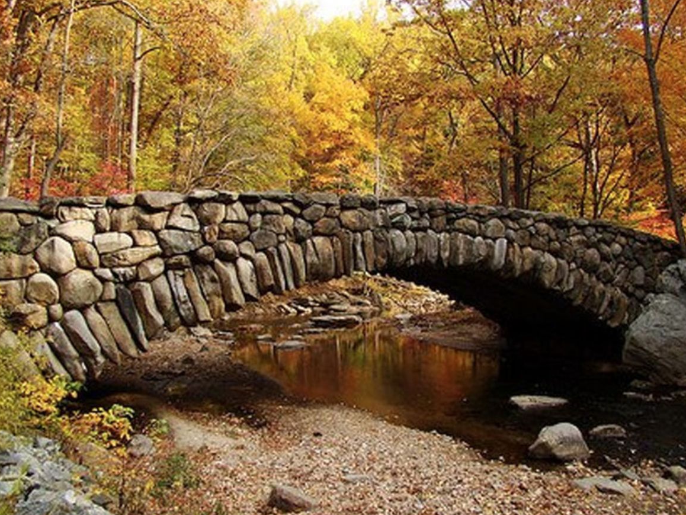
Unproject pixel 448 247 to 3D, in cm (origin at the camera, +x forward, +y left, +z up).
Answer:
(799, -146, 14)

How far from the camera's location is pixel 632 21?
1106 cm

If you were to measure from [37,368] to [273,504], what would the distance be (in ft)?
6.66

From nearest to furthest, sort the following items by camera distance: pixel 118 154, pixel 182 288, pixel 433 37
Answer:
pixel 182 288
pixel 433 37
pixel 118 154

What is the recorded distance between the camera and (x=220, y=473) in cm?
496

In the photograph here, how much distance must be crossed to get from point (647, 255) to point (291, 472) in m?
7.79

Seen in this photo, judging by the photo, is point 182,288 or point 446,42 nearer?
point 182,288

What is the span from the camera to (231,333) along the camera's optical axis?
13.6 m

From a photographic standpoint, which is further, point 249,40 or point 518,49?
point 249,40

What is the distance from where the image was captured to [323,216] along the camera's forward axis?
678cm

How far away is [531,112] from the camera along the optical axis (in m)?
11.8

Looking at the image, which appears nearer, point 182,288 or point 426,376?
point 182,288

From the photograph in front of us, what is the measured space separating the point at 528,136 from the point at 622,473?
6.87 meters

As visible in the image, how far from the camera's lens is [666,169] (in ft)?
31.9

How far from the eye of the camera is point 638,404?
8347 millimetres

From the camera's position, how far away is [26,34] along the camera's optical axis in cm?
1048

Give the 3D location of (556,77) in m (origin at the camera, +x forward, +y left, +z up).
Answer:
(10.92, -4.04, 3.39)

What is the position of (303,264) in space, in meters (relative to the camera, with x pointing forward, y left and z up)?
(6.58, 0.46, -0.08)

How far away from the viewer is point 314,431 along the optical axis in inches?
273

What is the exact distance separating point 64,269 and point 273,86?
1598 cm

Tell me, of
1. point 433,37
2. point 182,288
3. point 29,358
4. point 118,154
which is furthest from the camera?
point 118,154

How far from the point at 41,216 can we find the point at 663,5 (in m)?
10.9

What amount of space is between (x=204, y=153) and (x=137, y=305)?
11541 mm
